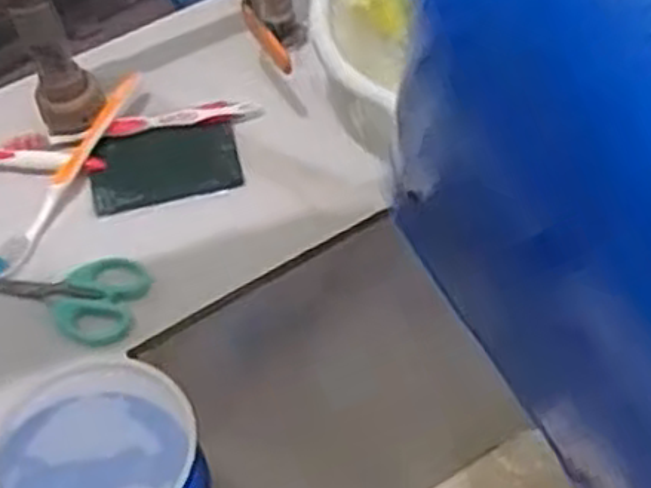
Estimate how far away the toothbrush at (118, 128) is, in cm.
69.0
